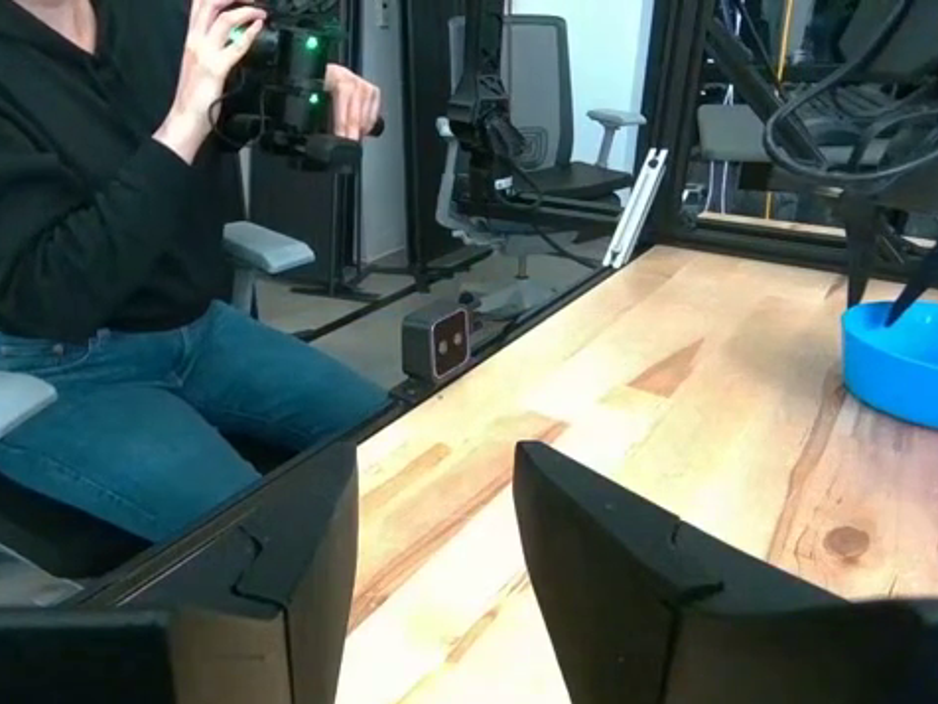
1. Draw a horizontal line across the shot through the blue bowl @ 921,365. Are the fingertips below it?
yes
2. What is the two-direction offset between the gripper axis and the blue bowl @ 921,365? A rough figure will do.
31 centimetres to the right and 8 centimetres down
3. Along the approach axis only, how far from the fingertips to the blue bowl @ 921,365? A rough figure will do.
26 centimetres
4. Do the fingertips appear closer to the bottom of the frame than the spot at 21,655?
no
